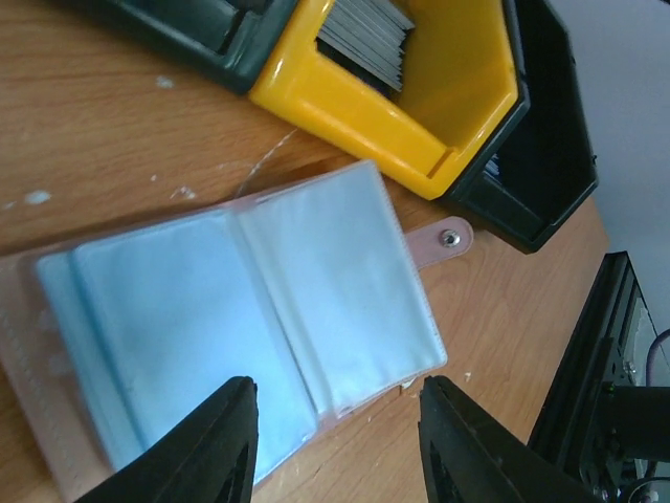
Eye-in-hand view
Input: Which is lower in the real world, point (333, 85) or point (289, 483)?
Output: point (289, 483)
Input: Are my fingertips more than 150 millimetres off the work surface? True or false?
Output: false
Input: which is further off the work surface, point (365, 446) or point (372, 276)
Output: point (372, 276)
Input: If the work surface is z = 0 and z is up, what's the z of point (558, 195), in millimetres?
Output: around 53 millimetres
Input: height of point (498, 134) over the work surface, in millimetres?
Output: around 65 millimetres
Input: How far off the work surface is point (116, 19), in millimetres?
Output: around 27 millimetres
